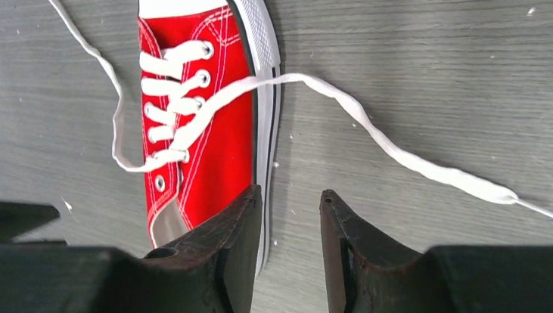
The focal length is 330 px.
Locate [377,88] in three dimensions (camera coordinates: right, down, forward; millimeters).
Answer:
(60, -40, 190)

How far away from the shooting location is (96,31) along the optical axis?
0.29 meters

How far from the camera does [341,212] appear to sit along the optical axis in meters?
0.11

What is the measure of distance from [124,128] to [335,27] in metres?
0.21

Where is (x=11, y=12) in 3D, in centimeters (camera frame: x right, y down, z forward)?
(-26.4, -14.4, 34.1)

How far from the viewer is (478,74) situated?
0.16 m

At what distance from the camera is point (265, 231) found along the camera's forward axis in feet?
0.81

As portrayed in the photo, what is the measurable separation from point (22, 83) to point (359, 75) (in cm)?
36.7

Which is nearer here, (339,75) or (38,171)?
(339,75)

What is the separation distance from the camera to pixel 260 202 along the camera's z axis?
144 mm

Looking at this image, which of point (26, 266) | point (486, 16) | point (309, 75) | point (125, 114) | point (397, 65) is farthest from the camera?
point (125, 114)

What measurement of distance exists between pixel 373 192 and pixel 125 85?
0.744ft

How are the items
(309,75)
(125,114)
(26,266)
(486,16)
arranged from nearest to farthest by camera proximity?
(26,266) < (486,16) < (309,75) < (125,114)

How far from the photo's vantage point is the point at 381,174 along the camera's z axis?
0.20 metres

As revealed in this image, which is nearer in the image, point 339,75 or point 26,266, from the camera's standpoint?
point 26,266

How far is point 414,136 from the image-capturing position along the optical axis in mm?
186

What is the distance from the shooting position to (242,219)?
0.330 ft

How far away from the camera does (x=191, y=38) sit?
0.625ft

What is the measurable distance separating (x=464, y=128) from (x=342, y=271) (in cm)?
13.7

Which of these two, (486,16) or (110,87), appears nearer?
(486,16)

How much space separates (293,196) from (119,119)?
0.505ft

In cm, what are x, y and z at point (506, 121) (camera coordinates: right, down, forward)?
(12.0, -1.8, 16.2)

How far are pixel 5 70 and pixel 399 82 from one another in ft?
1.37
